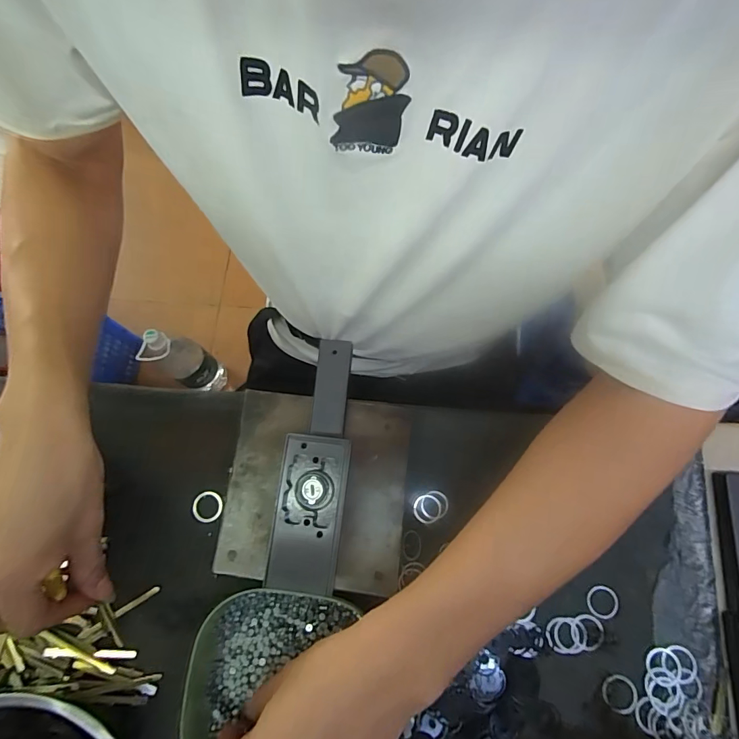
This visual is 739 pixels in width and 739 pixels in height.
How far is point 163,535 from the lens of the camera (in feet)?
1.23

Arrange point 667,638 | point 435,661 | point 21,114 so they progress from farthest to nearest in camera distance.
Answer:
point 667,638, point 21,114, point 435,661

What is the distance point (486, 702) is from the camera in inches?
12.82

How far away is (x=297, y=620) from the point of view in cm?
34.0

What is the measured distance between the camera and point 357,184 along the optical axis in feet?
0.91

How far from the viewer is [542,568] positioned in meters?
0.25

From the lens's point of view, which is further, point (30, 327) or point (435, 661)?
point (30, 327)

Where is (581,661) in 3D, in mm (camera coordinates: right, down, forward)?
(166, 229, 333)

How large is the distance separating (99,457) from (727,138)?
40.6 cm

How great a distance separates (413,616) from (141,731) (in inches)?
10.09

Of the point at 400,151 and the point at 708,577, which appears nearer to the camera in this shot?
the point at 400,151

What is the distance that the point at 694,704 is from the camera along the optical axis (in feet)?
1.06

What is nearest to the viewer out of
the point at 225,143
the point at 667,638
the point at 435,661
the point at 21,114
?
the point at 435,661

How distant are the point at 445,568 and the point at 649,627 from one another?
20.8 cm

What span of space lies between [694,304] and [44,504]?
397mm

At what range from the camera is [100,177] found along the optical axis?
1.207 ft

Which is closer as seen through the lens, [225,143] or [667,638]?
[225,143]

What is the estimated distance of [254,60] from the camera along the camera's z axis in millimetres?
219

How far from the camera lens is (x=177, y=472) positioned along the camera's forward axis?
393 mm

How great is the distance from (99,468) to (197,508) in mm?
95

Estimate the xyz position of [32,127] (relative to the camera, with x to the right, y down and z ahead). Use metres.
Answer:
(-0.238, -0.171, 0.301)

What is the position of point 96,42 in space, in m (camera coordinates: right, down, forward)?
(-0.148, -0.177, 0.231)

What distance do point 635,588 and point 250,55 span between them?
0.45 m
